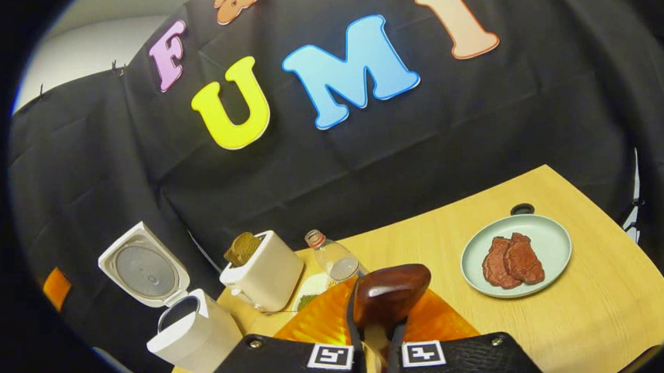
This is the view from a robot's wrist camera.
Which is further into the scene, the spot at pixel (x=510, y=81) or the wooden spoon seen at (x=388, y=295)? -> spot at pixel (x=510, y=81)
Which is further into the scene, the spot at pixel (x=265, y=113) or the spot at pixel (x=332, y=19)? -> spot at pixel (x=265, y=113)
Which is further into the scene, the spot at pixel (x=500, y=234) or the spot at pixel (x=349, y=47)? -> spot at pixel (x=349, y=47)
